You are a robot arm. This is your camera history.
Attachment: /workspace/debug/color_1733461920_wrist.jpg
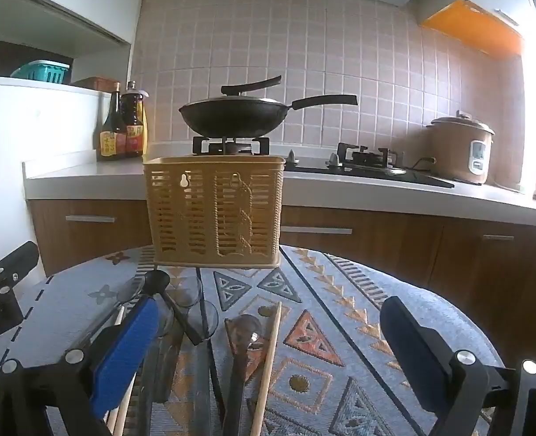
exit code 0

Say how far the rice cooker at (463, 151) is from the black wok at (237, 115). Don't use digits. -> thirty-one inches
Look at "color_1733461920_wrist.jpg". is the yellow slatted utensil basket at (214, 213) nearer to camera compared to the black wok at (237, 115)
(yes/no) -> yes
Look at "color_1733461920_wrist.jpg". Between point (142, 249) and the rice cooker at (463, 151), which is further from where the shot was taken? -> the rice cooker at (463, 151)
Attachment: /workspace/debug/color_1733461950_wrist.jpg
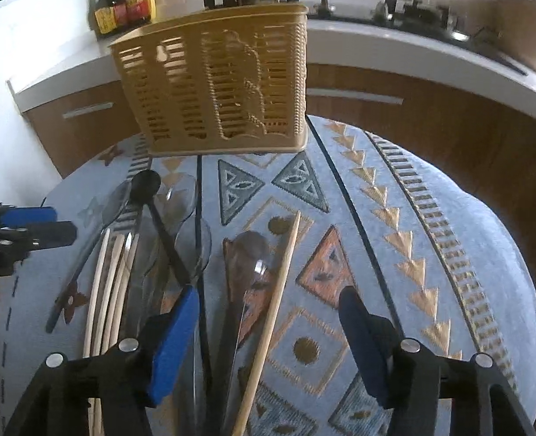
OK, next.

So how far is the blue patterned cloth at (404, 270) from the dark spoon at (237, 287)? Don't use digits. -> five inches
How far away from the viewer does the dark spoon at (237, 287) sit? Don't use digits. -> seven inches
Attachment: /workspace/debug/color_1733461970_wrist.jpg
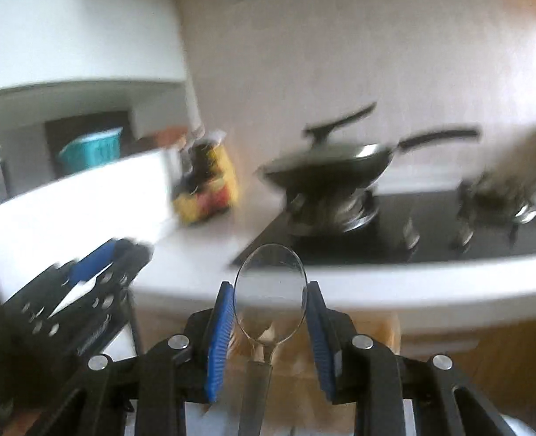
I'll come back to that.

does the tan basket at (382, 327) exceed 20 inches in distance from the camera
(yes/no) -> no
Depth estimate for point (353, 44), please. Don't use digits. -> twenty-seven inches
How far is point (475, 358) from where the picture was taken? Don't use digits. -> eleven inches
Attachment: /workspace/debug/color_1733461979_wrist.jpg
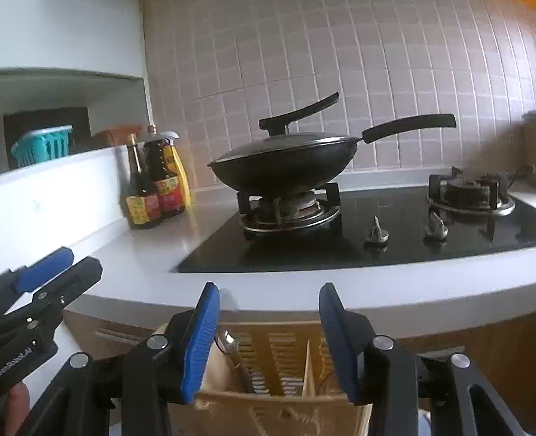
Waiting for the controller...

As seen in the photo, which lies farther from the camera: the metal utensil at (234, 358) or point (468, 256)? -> point (468, 256)
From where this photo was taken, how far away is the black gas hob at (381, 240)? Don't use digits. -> fourteen inches
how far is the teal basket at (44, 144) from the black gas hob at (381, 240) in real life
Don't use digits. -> thirty-three inches
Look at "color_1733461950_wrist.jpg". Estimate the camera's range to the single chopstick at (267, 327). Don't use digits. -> seven inches
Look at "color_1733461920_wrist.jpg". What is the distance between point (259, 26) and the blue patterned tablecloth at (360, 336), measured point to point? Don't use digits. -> forty-three inches
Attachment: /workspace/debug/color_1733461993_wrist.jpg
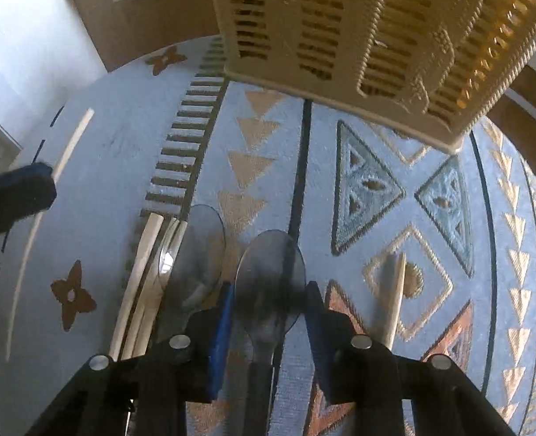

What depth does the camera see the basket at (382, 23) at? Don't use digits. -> four inches
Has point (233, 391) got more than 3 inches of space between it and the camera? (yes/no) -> yes
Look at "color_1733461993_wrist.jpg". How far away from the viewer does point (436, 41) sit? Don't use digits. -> four inches
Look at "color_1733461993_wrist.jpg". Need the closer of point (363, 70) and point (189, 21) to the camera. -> point (363, 70)
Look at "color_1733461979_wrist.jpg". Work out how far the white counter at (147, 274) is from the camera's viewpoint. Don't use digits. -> sixteen inches
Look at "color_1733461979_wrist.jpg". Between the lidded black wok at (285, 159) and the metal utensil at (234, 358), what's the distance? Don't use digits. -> twelve inches
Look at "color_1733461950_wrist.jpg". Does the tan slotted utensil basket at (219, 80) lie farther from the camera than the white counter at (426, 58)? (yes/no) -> no
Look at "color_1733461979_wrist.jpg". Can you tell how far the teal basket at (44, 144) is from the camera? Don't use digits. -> twenty-one inches
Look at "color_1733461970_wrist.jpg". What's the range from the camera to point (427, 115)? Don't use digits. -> twenty-seven inches
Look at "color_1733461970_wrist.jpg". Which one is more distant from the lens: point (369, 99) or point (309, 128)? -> point (369, 99)
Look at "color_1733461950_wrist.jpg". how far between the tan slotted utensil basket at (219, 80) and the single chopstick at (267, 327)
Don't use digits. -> eight inches
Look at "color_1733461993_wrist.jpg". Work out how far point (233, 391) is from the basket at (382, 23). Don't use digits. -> eight inches
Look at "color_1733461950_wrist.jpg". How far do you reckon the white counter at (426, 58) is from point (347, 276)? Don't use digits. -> twelve inches
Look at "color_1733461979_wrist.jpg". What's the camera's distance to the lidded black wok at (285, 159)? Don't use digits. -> seventeen inches
